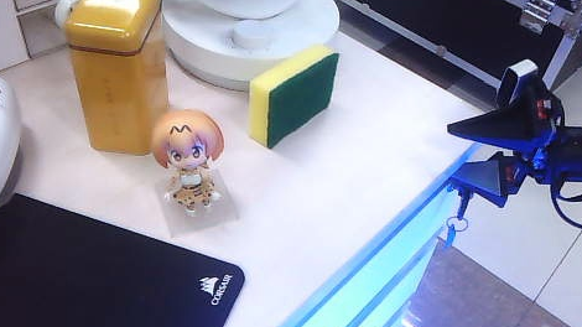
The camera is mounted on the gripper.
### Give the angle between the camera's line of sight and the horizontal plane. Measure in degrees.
roughly 45°

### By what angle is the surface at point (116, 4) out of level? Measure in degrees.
roughly 1°

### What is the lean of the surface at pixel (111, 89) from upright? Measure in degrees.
roughly 1°

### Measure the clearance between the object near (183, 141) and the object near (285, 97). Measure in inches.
roughly 3.1 in

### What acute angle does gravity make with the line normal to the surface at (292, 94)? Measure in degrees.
roughly 87°

